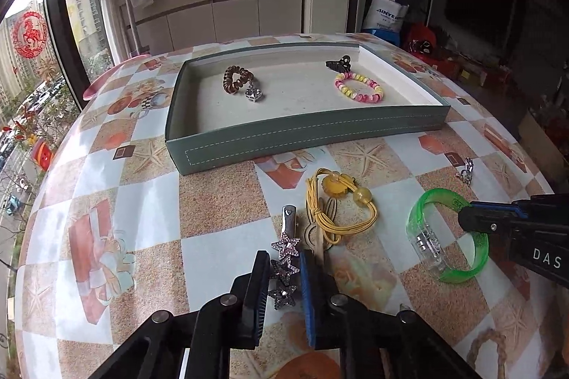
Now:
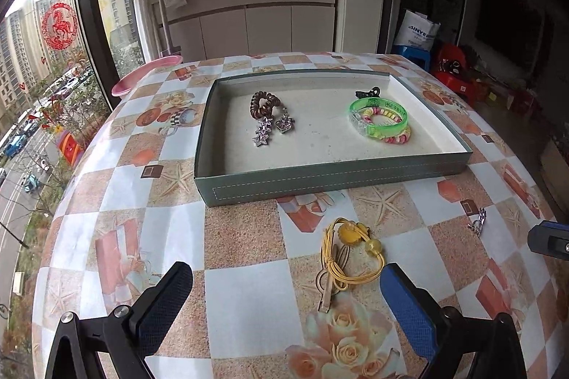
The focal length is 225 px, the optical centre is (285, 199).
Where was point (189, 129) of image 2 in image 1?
[161, 110]
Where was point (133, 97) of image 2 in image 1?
[104, 91]
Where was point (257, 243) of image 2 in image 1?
[236, 204]
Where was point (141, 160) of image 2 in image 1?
[113, 144]
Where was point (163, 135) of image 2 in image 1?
[134, 118]
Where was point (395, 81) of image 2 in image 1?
[365, 50]
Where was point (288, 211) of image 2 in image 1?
[267, 170]
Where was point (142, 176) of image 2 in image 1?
[115, 157]
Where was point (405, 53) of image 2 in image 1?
[374, 34]
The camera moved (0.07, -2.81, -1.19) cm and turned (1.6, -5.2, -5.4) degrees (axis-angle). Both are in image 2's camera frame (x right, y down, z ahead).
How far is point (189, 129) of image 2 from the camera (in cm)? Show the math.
Same point in image 1: (161, 110)
Lens distortion: too large to triangulate
Depth by eye ≈ 26.7 cm
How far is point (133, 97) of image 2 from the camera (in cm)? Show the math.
Same point in image 1: (104, 91)
Lens distortion: too large to triangulate
Depth by eye ≈ 33.4 cm
